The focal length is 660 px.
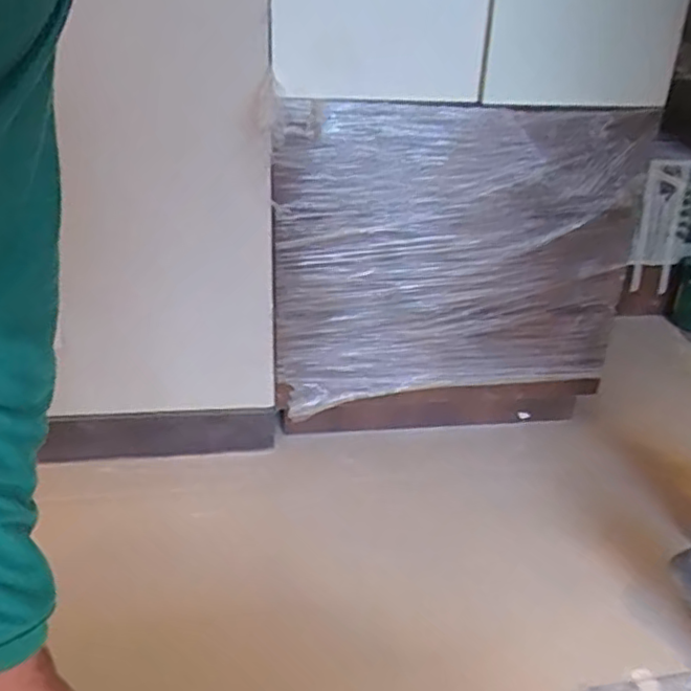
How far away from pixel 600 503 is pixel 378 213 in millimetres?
719

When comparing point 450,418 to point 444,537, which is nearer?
point 444,537

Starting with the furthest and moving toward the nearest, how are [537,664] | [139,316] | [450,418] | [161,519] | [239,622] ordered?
[450,418] → [139,316] → [161,519] → [239,622] → [537,664]

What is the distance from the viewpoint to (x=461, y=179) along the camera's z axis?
48.56 inches

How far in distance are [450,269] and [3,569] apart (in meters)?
1.041

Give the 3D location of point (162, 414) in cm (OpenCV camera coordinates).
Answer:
(-37.8, 14.2, 135.8)

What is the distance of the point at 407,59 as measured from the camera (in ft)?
4.415

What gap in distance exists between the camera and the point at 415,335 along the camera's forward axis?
1.346 meters

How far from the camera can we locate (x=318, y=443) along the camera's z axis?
4.767 feet

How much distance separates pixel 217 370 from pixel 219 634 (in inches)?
20.08

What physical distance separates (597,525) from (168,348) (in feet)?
2.997

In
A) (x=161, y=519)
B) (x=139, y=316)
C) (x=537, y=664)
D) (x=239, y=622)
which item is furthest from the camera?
(x=139, y=316)

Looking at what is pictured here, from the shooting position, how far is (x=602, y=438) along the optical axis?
156.6cm

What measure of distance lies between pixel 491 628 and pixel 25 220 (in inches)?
38.51

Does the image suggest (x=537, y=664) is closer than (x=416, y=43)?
Yes

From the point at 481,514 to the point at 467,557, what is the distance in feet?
0.414

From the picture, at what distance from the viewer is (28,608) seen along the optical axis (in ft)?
1.325

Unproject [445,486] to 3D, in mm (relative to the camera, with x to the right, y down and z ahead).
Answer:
(211, 298, 1388)

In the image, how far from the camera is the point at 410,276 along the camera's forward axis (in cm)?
129.6

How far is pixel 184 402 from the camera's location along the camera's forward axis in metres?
1.358

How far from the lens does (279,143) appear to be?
107.8 centimetres

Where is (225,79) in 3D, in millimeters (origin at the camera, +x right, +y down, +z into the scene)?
(-211, -469, 1156)
